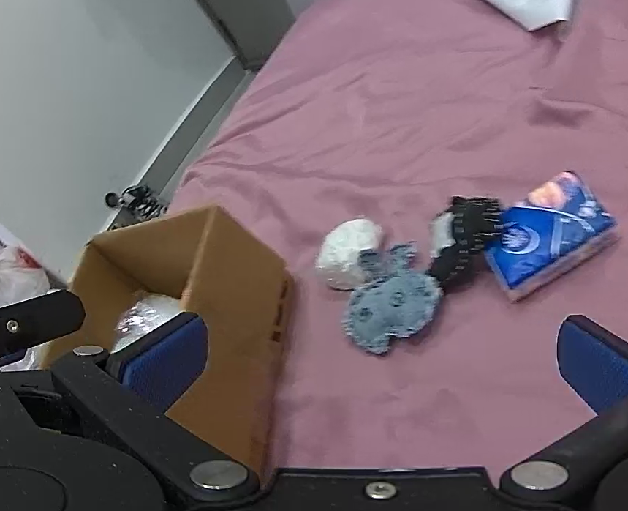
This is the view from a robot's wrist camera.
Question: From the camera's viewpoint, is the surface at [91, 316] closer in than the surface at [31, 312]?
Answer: No

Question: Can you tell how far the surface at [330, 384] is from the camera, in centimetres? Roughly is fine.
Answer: Around 35 centimeters

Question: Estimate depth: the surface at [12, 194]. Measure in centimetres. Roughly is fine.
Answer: Around 128 centimeters

